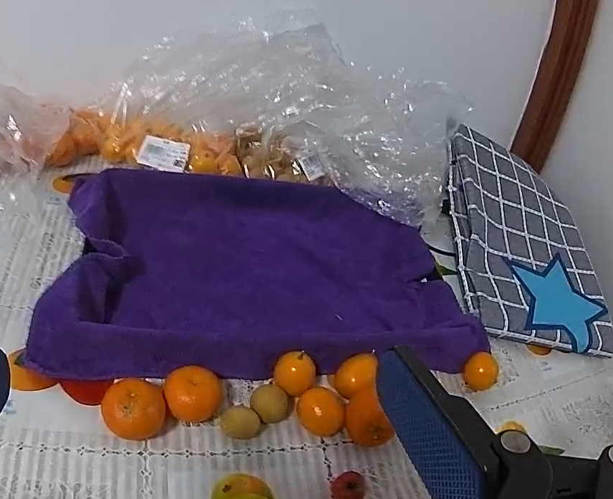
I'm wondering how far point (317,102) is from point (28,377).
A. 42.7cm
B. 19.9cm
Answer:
A. 42.7cm
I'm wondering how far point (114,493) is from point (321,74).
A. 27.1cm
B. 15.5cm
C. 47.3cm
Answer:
C. 47.3cm
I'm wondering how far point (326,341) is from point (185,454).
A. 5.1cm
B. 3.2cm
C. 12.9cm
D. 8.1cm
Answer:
C. 12.9cm
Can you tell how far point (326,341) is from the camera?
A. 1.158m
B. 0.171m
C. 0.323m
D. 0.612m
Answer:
C. 0.323m
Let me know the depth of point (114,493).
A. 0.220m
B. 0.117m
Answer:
A. 0.220m
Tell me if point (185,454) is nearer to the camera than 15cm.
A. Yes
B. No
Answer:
B. No
